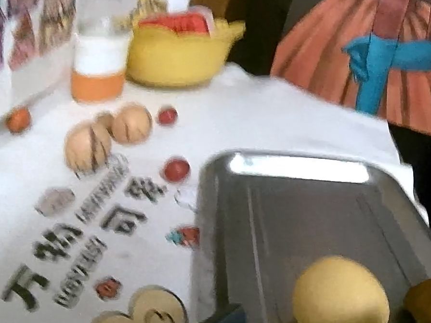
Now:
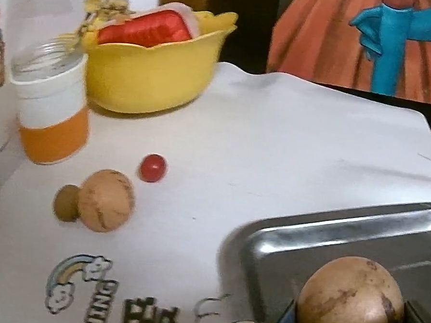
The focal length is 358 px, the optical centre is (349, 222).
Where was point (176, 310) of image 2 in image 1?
[165, 189]
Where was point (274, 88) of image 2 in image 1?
[267, 87]
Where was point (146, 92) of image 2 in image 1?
[169, 69]
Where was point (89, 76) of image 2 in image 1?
[132, 48]
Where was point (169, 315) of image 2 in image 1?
[160, 191]
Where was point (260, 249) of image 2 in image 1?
[231, 168]
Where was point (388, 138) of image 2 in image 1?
[350, 131]
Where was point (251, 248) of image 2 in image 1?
[225, 165]
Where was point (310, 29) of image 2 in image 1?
[308, 50]
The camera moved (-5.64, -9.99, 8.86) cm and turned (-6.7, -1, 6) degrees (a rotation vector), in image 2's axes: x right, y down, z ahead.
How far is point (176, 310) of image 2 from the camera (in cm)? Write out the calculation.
Match in image 1: (165, 189)
Lens distortion: too large to triangulate
Depth by eye ~ 19.4 cm
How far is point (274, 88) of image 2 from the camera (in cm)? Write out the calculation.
Match in image 1: (267, 87)
Lens distortion: too large to triangulate
Depth by eye ~ 46.8 cm
